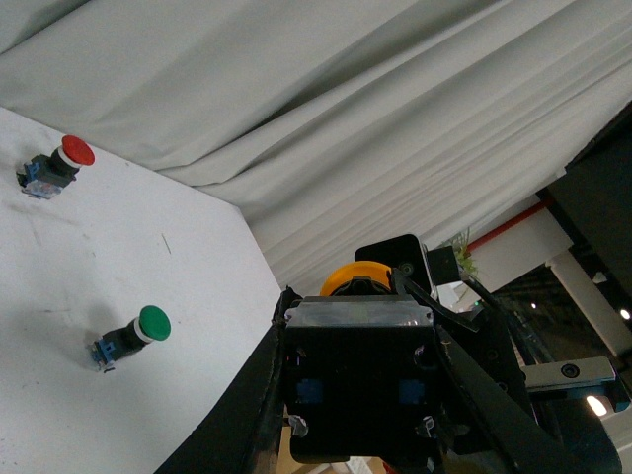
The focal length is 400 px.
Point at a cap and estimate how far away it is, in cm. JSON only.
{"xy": [154, 323], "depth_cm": 39.0}
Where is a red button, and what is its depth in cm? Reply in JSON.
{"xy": [77, 150], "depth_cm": 42.4}
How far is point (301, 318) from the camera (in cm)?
9.2
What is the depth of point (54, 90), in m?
0.462
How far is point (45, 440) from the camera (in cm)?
31.0
